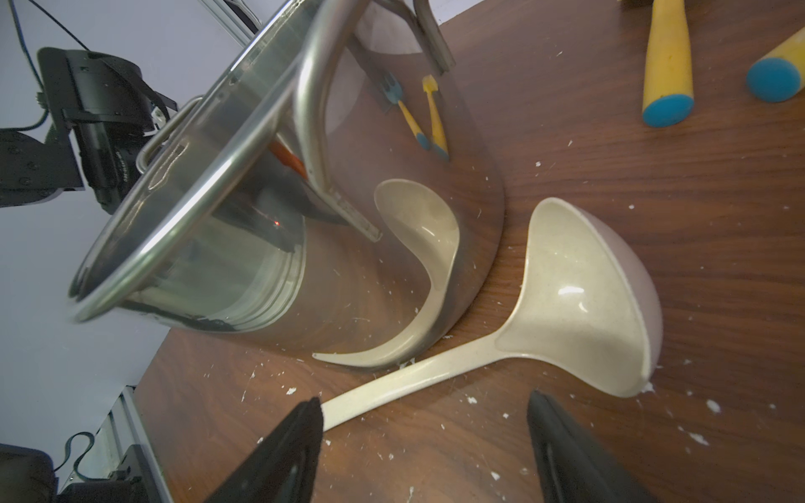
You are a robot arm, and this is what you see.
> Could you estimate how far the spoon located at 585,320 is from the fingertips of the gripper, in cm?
about 9.9 centimeters
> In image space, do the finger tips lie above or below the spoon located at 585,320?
below
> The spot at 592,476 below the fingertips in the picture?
yes
